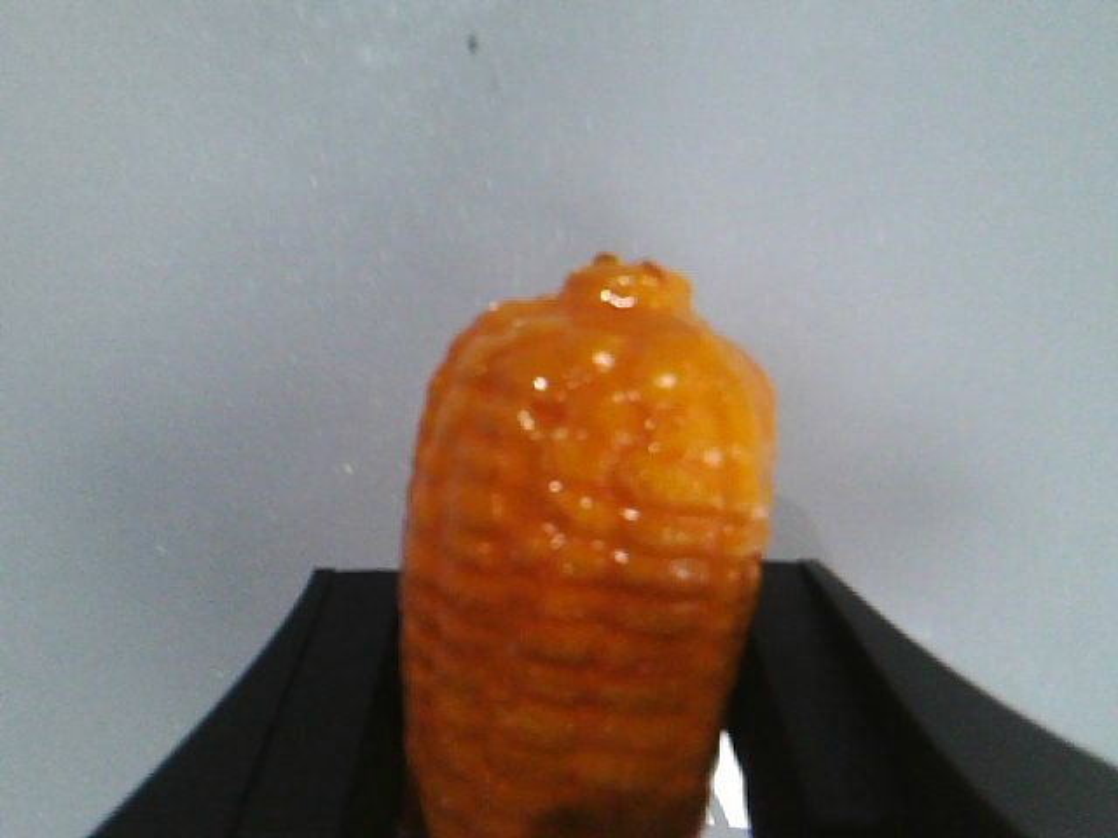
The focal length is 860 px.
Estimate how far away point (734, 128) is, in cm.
15.0
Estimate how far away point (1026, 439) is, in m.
0.15
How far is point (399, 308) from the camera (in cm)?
15.5
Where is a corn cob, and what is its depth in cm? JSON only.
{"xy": [591, 493], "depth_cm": 8.4}
